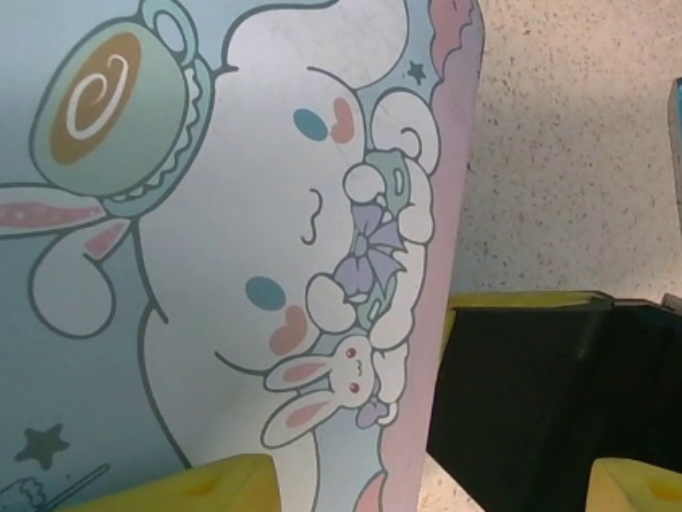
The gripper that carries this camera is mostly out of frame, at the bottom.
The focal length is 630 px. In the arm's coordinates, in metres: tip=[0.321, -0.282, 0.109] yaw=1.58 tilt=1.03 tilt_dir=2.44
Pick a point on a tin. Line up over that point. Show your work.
Tin: pixel (146, 196)
Spot straight below the gripper: (332, 477)
Error right in the picture ≈ -0.039 m
Error up in the picture ≈ 0.040 m
Picture right, in the arm's axes = (cos(yaw), sin(yaw)) = (cos(1.58), sin(1.58)) = (-0.009, 1.000)
Picture up, in the arm's axes = (-sin(yaw), cos(yaw)) = (-1.000, -0.009)
Move = error right × picture right + error up × picture up = -0.039 × (-0.009, 1.000) + 0.040 × (-1.000, -0.009) = (-0.040, -0.039) m
Target = tip + move = (0.321, -0.282) + (-0.040, -0.039) = (0.281, -0.321) m
Length of the move = √((-0.040)² + (-0.039)²) = 0.056 m
Lined up before the move (within 0.02 m)? 0.056 ≥ 0.02, so no
